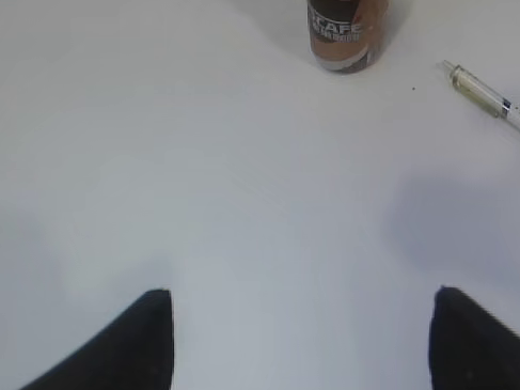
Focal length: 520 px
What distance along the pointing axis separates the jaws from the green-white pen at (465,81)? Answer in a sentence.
Counting only the direction the gripper points, the green-white pen at (465,81) is ahead of the jaw tips by 0.306 meters.
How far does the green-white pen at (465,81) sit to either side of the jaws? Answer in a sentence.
The TCP must translate sideways to align with the green-white pen at (465,81), by 0.129 meters to the right.
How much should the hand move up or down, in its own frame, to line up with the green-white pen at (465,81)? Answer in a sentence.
In the tool frame, the up-or-down offset from the tool line to the green-white pen at (465,81) is 0.004 meters up.
